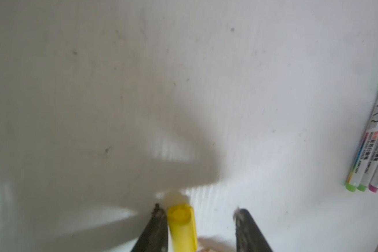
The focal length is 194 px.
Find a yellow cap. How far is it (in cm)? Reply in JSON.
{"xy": [181, 237], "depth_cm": 9.6}
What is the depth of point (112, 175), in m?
0.077
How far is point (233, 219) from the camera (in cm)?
12.8
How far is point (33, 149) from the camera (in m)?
0.061
